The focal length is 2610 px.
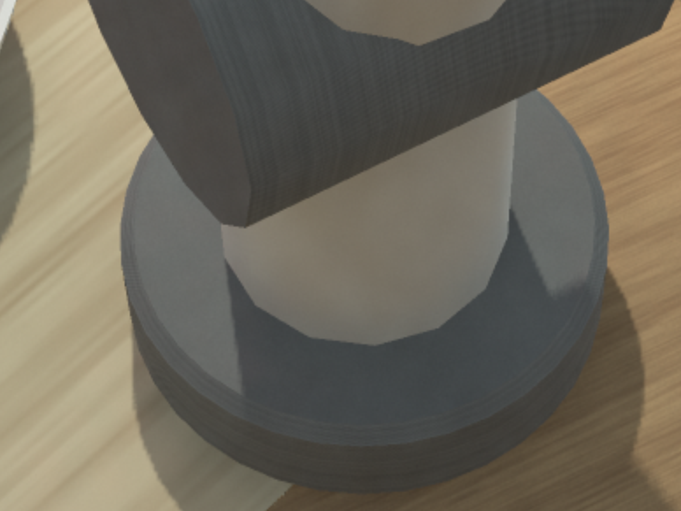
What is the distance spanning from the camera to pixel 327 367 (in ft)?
2.154

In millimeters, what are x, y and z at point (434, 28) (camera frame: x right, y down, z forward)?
(19, -46, 529)

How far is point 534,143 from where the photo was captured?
0.690 m

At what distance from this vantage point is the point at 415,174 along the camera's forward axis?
59.7 centimetres

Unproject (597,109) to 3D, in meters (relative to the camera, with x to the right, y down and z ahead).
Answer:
(0.073, -0.041, 0.739)

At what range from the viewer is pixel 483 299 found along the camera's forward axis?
666mm

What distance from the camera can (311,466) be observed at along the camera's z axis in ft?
2.173

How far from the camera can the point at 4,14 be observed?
0.704 m

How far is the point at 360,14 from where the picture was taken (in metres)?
0.519

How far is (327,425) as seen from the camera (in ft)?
2.129

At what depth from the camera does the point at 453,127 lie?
57.2 centimetres

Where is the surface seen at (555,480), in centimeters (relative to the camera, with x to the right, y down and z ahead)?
(5.6, 5.8, 67.9)
